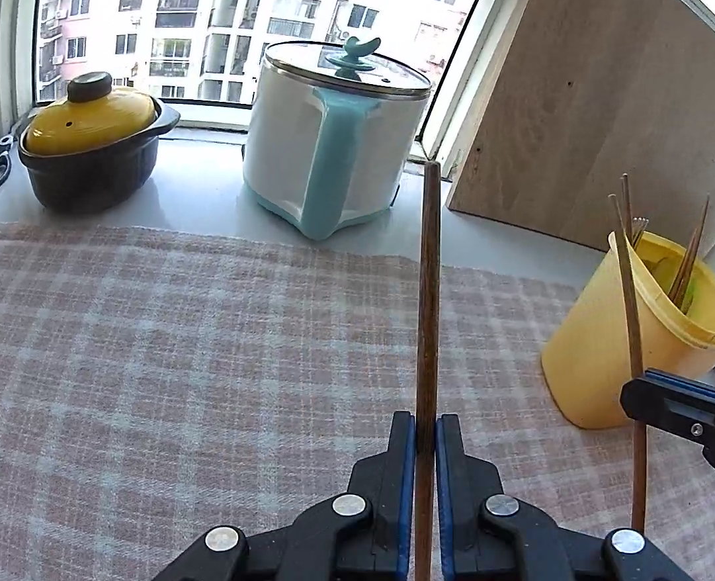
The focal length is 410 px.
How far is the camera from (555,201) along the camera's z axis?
19.20 inches

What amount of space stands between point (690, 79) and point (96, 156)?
70.6cm

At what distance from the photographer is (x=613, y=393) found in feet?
0.819

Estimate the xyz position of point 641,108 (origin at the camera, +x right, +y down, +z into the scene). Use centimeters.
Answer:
(36.1, -25.4, 40.3)

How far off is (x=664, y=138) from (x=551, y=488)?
50.2 cm

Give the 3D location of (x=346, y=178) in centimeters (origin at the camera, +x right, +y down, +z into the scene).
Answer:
(-1.0, -8.6, 30.5)

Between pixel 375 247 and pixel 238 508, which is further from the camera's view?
pixel 375 247

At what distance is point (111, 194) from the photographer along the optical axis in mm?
340

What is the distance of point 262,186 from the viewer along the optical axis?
376mm

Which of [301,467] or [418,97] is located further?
[418,97]

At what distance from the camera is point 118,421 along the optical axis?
0.699 ft

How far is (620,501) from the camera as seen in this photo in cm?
23.7

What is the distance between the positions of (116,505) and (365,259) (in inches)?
11.27

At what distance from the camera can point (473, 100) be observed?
1.491 ft

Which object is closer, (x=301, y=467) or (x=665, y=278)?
(x=301, y=467)

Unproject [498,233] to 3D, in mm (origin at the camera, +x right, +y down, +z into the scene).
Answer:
(172, -72, 481)

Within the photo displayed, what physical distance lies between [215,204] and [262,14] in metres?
0.275

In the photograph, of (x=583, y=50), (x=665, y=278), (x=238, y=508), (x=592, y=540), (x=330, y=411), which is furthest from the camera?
(x=583, y=50)

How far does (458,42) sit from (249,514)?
555mm

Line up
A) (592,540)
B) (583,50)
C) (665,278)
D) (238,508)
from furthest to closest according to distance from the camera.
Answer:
(583,50) → (665,278) → (238,508) → (592,540)

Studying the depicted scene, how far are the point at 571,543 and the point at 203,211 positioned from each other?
15.44 inches

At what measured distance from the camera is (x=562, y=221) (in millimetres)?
505

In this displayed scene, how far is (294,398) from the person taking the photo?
0.258 meters
